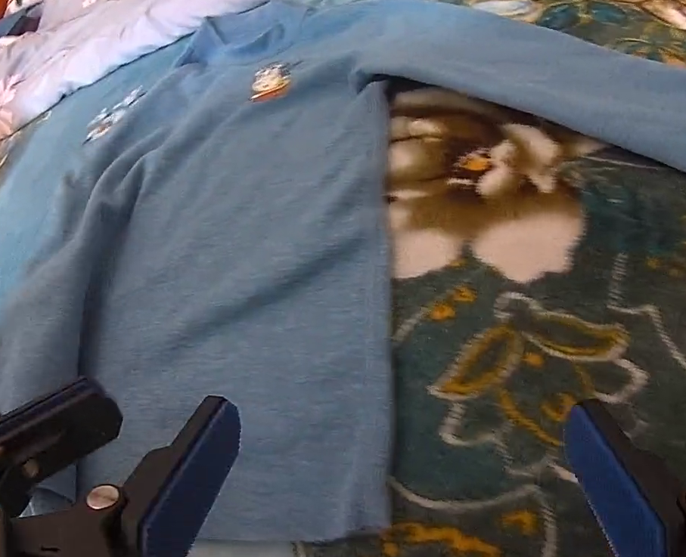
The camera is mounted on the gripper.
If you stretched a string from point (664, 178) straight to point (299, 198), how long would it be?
19.8 cm
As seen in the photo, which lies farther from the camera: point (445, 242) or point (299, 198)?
Point (299, 198)
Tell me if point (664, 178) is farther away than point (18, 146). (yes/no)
No
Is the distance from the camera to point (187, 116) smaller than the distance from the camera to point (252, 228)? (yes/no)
No
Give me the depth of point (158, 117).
38.4 cm
